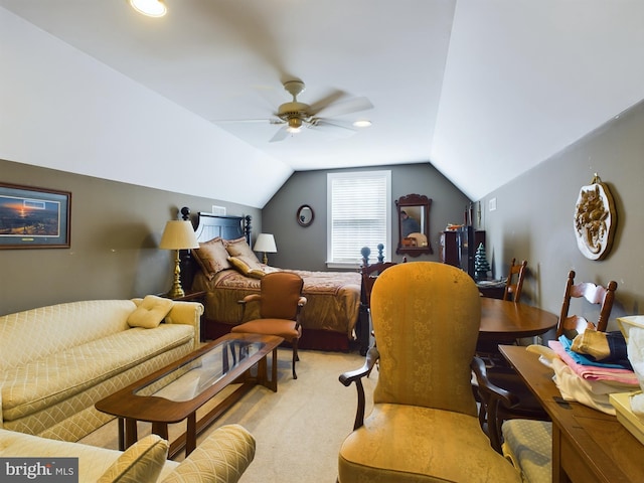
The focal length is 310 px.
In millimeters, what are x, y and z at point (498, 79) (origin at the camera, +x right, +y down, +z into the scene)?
(1226, -1121, 2146)

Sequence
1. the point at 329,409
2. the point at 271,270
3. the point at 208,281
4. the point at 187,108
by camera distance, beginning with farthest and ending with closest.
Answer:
the point at 271,270, the point at 208,281, the point at 187,108, the point at 329,409

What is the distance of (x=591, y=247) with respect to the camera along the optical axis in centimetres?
178

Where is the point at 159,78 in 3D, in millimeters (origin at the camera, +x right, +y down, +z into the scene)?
(-1416, -1416, 2693)

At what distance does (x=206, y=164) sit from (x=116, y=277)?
183 centimetres

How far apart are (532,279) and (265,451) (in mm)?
2563

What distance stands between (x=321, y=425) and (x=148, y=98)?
3.24 metres

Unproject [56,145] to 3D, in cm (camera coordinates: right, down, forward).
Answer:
(-226, -82, 263)

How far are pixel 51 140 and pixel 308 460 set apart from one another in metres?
3.14

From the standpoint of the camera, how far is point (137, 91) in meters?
2.81

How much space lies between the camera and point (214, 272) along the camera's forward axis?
4121mm

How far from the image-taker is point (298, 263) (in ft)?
21.2

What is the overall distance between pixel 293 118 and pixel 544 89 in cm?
186

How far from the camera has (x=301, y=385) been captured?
9.29 ft

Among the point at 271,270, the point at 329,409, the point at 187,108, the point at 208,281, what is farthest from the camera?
the point at 271,270

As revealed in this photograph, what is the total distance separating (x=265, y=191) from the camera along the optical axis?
20.2 ft

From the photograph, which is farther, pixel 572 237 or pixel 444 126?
pixel 444 126

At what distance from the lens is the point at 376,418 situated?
147cm

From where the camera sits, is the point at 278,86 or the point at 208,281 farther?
the point at 208,281

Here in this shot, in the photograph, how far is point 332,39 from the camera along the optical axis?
85.2 inches

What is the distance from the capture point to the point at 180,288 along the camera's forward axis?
383 cm

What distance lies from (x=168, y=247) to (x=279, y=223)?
316cm

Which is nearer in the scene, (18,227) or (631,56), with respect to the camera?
(631,56)
